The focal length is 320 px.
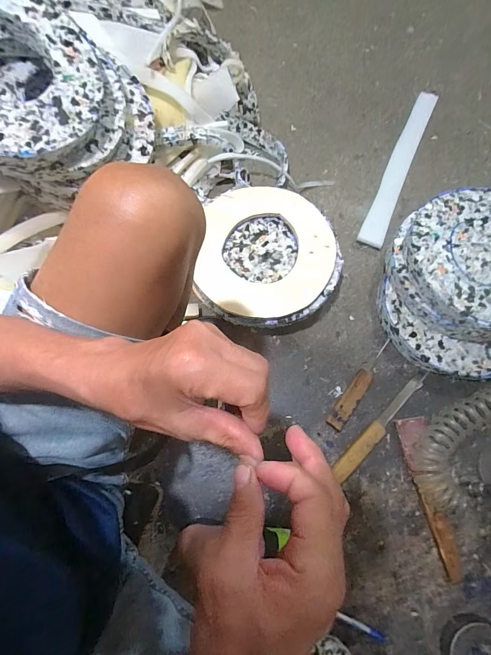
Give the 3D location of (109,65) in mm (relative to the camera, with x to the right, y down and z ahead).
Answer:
(-266, -513, 631)

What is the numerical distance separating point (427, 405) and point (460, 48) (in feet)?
3.693

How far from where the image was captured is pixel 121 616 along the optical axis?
0.316 meters

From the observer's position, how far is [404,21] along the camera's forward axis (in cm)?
106.0

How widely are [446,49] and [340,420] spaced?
1209 millimetres

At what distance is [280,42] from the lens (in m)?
0.979

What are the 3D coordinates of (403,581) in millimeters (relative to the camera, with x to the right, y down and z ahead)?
(275, 441, 560)

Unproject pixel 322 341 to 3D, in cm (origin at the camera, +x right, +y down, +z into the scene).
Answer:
(16.6, 3.1, 69.7)

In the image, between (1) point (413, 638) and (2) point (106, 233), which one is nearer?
(2) point (106, 233)

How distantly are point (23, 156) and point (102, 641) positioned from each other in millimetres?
628

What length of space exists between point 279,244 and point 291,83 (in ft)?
2.046

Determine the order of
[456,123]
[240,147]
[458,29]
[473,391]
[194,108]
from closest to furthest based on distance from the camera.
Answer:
[473,391], [194,108], [240,147], [456,123], [458,29]

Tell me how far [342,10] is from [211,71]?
626mm

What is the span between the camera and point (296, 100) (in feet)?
3.102

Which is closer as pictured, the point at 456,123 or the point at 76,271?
the point at 76,271

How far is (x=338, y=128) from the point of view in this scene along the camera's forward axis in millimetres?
896

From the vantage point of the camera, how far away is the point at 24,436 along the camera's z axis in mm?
331

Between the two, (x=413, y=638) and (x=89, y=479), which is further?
(x=413, y=638)

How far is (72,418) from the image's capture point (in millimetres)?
330

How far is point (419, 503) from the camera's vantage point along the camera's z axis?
593 millimetres

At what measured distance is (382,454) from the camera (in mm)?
626

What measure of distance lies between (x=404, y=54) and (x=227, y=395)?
132.8 centimetres

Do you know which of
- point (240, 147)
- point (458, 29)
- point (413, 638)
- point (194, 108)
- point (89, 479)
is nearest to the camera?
point (89, 479)
